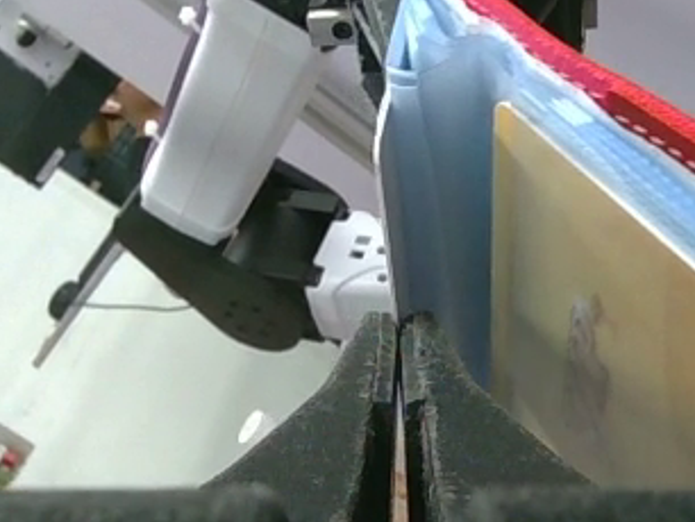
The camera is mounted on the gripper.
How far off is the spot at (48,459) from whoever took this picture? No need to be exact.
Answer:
about 267 centimetres
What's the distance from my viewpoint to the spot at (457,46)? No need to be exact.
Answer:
about 13 centimetres
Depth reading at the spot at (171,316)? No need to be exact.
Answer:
about 306 centimetres
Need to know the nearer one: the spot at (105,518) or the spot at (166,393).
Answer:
the spot at (105,518)
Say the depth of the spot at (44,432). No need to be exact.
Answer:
about 270 centimetres
